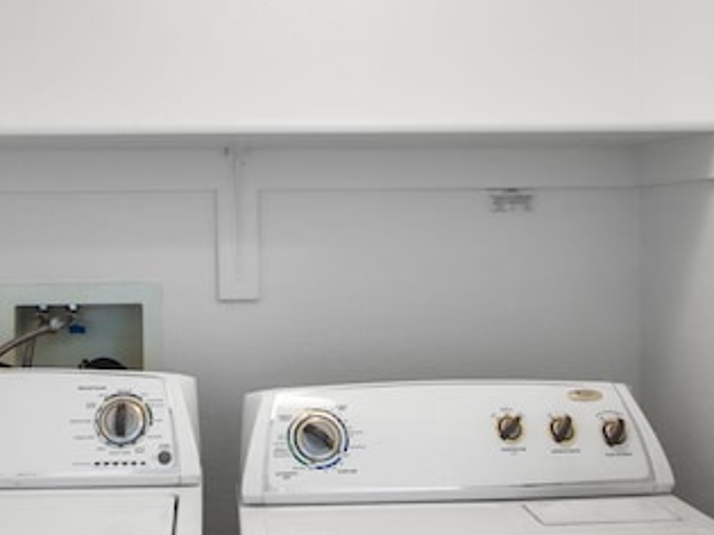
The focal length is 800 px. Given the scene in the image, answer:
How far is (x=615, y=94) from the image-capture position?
5.71 feet

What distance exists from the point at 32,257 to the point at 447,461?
898 millimetres

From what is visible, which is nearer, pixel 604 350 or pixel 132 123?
pixel 132 123

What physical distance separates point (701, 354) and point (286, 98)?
3.02 feet

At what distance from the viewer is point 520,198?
1727 millimetres

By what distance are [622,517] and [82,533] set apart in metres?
0.79

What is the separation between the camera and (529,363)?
69.4 inches

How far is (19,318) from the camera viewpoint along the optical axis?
1.57m

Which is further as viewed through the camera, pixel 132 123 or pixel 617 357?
pixel 617 357

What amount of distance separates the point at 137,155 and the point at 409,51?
1.97 ft

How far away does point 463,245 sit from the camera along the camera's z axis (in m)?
1.71

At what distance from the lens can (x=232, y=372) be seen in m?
1.64

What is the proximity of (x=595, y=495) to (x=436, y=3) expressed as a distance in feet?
3.22

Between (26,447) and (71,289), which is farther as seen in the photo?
(71,289)

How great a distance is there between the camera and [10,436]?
50.1 inches

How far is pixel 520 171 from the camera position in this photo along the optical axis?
1.70m

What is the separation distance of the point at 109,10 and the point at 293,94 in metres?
0.41

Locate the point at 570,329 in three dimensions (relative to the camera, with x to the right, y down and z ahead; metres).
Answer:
(0.44, 0.13, 1.77)

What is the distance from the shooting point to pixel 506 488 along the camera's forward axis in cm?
135

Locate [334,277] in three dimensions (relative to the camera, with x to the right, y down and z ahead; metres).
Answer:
(-0.05, 0.02, 1.67)

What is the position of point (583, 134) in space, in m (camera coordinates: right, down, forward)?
(0.40, -0.24, 1.50)
